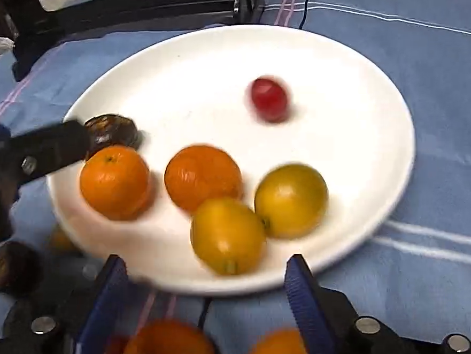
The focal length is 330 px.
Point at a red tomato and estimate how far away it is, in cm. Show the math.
Position in the image: (269, 96)
Endpoints: (269, 77), (269, 121)
Span in the image = 121 - 77 = 44 px
True span ≈ 3.2 cm
Depth = focal length * true span / span in the image = 330 * 3.2 / 44 = 24.0 cm
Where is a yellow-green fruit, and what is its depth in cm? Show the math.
Position in the image: (290, 202)
Endpoints: (276, 169), (308, 233)
Span in the image = sqrt((308 - 276)^2 + (233 - 169)^2) = 72 px
True span ≈ 3.6 cm
Depth = focal length * true span / span in the image = 330 * 3.6 / 72 = 16.5 cm
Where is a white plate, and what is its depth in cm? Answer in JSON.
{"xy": [183, 89], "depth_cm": 28.8}
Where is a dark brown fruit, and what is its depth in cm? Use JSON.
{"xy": [13, 265], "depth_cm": 18.6}
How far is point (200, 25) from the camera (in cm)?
38.9
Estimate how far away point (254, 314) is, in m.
0.159
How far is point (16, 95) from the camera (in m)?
0.379
